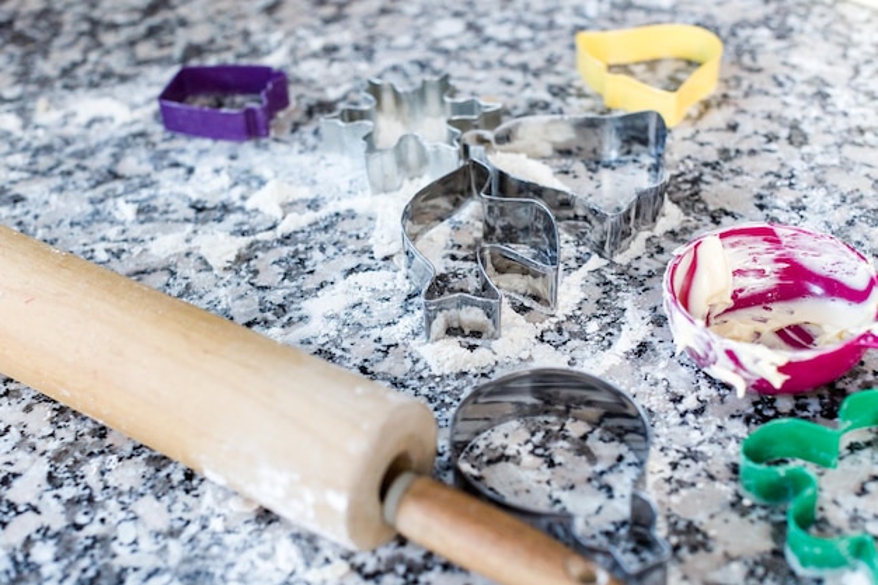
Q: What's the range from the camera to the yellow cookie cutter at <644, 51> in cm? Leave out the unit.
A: 78.0
